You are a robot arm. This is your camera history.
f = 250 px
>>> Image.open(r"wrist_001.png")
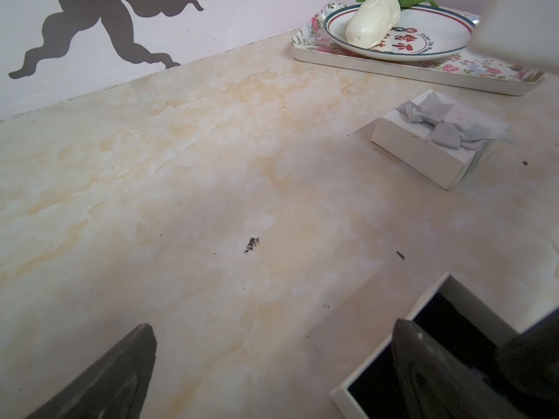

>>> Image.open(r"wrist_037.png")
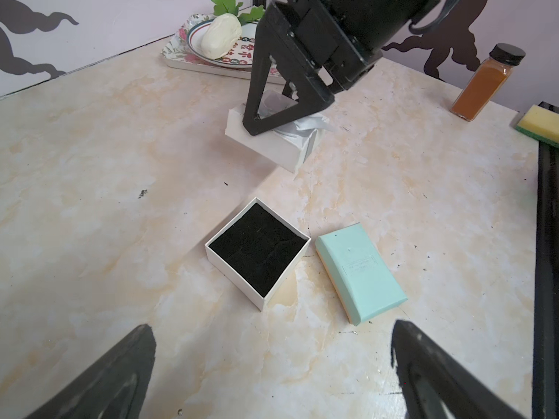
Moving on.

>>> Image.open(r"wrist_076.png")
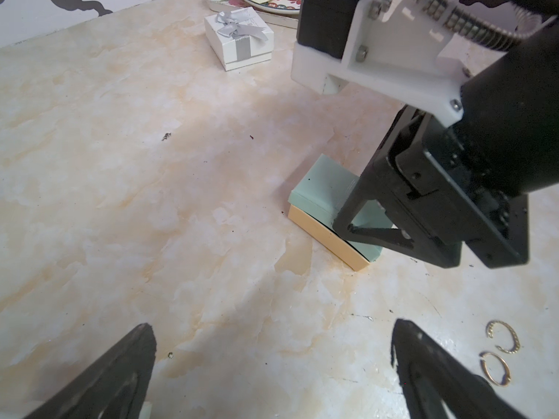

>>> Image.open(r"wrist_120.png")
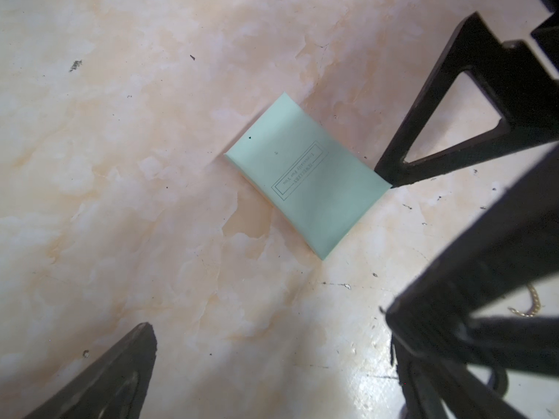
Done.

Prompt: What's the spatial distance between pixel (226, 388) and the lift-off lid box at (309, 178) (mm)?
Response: 115mm

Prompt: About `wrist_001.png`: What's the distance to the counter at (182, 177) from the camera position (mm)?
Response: 206mm

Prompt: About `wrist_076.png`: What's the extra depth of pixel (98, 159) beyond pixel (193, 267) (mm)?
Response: 43mm

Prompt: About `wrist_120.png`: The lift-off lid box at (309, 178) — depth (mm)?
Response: 130mm

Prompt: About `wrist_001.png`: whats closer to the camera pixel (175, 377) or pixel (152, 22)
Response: pixel (175, 377)

